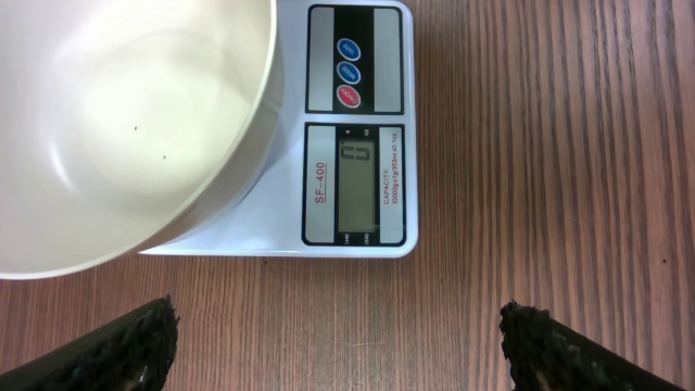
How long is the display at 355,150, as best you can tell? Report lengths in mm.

51 millimeters end to end.

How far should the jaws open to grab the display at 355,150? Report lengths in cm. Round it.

It's about 2 centimeters across.

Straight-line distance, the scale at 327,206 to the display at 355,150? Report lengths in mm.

Somewhere around 35 millimeters.

